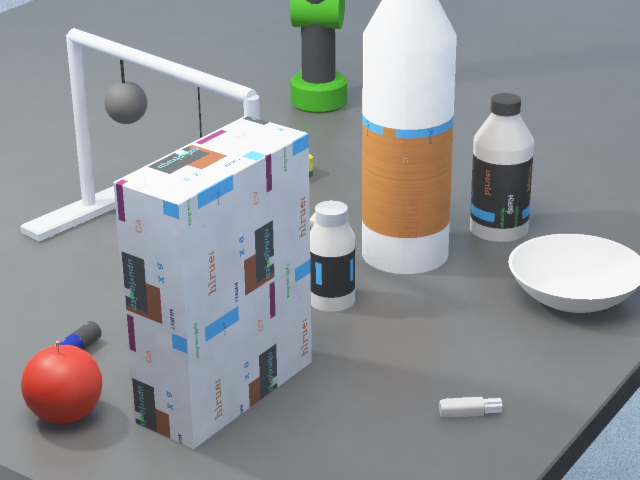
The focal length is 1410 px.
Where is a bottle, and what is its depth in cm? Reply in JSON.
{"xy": [502, 173], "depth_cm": 142.2}
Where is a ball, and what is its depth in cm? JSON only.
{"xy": [125, 102], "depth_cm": 139.1}
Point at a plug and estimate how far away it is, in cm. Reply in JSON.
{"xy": [469, 407], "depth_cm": 117.4}
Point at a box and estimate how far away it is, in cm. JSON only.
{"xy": [215, 276], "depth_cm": 110.2}
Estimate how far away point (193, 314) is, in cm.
109.2
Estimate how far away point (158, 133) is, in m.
1.72
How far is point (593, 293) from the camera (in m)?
1.35
